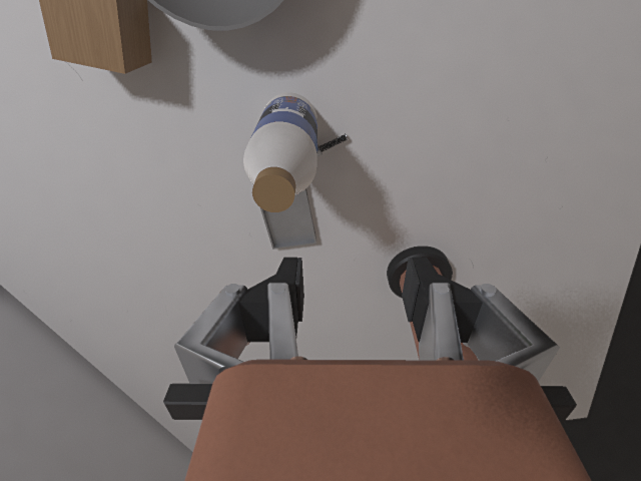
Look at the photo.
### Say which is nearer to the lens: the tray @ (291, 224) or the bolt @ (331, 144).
bolt

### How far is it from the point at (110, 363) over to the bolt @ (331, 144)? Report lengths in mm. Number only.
578

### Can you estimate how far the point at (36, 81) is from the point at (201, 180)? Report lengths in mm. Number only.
185

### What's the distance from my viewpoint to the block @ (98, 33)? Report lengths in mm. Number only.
278

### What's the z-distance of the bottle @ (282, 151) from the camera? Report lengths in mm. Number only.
255

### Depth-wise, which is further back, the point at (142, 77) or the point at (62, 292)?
point at (62, 292)

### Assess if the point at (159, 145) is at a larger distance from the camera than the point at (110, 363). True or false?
false

